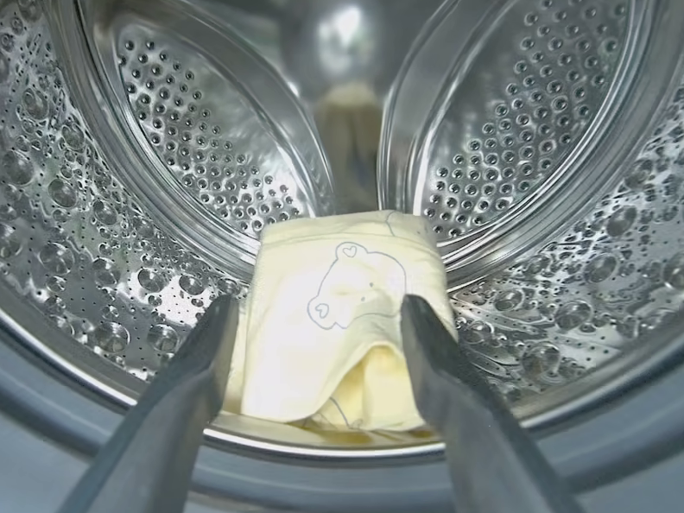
> Could you estimate how far the spot at (333, 492) is from the camera?
About 6.7 in.
> The clothes at (302, 358) nearer to the lens than the spot at (282, 267)? (yes/no)
Yes
> Determine the distance from the clothes at (302, 358) to the grey gasket at (319, 491).
Straight line: 3.2 in.
